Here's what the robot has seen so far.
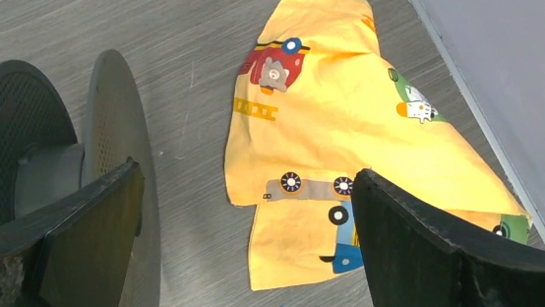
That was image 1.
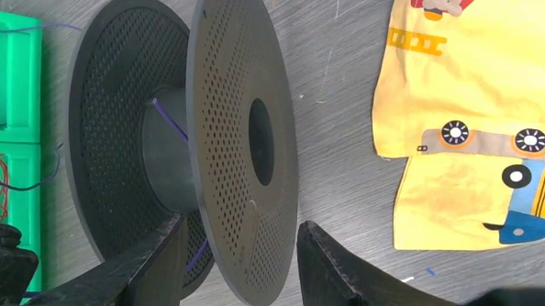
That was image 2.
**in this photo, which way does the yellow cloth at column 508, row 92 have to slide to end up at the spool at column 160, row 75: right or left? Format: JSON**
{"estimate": "left"}

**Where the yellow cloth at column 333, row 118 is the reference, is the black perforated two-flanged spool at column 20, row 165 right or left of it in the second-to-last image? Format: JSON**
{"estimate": "left"}

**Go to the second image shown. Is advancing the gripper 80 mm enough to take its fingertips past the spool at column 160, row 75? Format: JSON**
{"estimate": false}

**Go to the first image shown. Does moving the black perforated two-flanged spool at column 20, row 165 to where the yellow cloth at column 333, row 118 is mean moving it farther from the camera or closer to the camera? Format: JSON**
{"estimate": "farther"}

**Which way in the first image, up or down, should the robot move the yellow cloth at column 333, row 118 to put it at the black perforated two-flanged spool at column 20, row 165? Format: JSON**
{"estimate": "down"}

